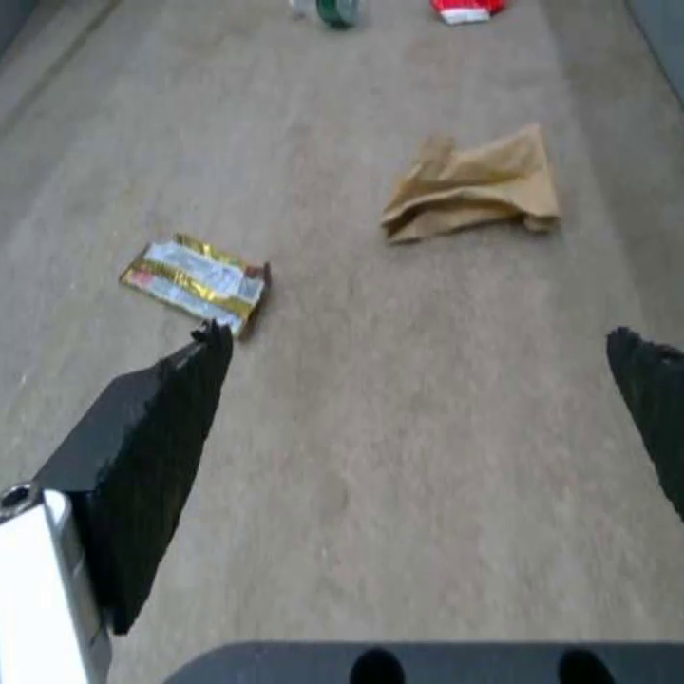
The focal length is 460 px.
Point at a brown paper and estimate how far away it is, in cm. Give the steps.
Pixel: (498, 181)
Opposite edges: (395, 194), (551, 176)
Size in the image = √((551 − 395)² + (194 − 176)²) = 157 px
True size ≈ 16.0 cm
Distance from the camera = focal length × true size ÷ size in the image = 460 × 16.0 ÷ 157 = 46.9 cm
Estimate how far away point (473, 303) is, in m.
0.45
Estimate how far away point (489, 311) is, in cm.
44.1
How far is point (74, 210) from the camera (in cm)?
64.8
